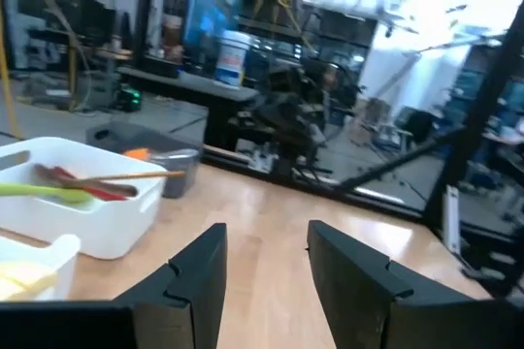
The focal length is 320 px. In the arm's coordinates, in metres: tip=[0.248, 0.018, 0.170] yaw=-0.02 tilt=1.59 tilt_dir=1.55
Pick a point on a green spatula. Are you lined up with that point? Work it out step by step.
Green spatula: pixel (1, 189)
Where the gripper would land if lowered vertically: below the image
Gap right in the image ≈ -0.237 m
Gap up in the image ≈ 0.212 m
Image right, in the arm's axes = (cos(yaw), sin(yaw)) = (cos(-0.02), sin(-0.02)) = (1.000, -0.020)
Image up, in the arm's axes = (-sin(yaw), cos(yaw)) = (0.020, 1.000)
Move = gap right × image right + gap up × image up = -0.237 × (1.000, -0.020) + 0.212 × (0.020, 1.000) = (-0.233, 0.217) m
Target = tip + move = (0.248, 0.018) + (-0.233, 0.217) = (0.015, 0.235) m
Distance to move = √((-0.233)² + 0.217²) = 0.318 m
Lined up (within 0.02 m)? 0.318 ≥ 0.02, so no
